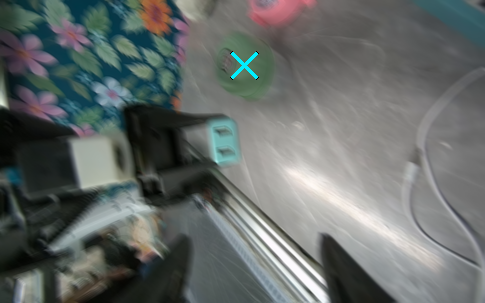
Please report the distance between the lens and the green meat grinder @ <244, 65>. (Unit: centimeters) approximately 23.8 centimeters
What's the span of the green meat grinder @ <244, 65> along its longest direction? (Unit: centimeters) approximately 12.6 centimeters
